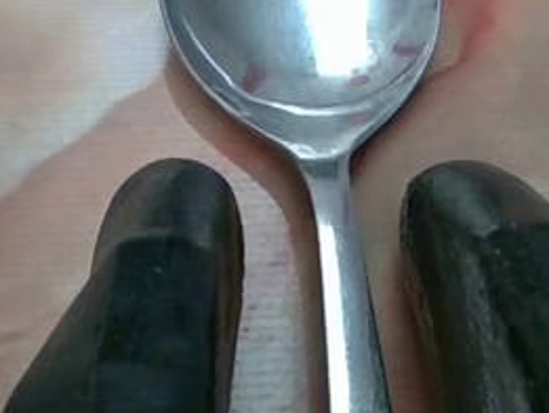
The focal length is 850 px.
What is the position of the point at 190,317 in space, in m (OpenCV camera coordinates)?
(-0.008, 0.010, 0.077)

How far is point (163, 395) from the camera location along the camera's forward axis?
0.066 m

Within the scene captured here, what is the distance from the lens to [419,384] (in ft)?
0.331

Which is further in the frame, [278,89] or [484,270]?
[278,89]

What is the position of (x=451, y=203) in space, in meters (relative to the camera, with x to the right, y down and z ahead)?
(0.020, 0.000, 0.098)

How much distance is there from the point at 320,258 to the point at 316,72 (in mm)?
29

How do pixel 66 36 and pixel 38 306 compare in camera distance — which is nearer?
pixel 38 306

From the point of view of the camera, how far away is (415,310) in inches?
4.06

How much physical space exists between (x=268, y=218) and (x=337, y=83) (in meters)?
0.022

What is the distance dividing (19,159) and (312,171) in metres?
0.040

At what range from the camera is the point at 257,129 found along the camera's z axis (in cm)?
11.8

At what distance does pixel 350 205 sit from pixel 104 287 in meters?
0.040

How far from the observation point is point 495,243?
8.5cm

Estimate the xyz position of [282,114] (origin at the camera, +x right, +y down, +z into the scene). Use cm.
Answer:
(0.1, -1.3, 12.0)

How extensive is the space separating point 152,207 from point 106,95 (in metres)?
0.031

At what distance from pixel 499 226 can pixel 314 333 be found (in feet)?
0.087

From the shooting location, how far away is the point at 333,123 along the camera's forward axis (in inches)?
4.67

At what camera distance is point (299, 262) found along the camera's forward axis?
11.2 centimetres

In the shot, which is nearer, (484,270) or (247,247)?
(484,270)

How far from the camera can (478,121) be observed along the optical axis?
12.0cm

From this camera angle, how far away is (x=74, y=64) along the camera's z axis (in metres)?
0.126
